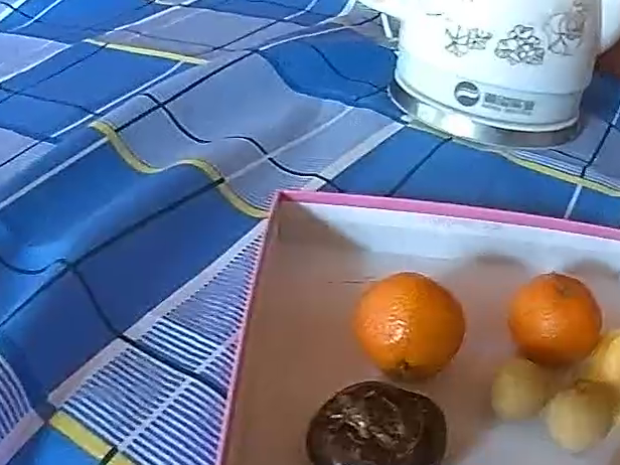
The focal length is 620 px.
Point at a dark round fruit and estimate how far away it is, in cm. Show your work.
Pixel: (377, 438)
Endpoints: (311, 420), (441, 463)
Apparent span = sqrt((441 - 311)^2 + (463 - 420)^2) = 137 px
Real span ≈ 4.5 cm
Depth = focal length * real span / apparent span = 620 * 4.5 / 137 = 20.4 cm
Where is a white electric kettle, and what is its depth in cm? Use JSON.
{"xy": [506, 15], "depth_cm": 35.7}
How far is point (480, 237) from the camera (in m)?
0.296
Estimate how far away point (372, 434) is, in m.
0.195
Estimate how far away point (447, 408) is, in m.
0.233
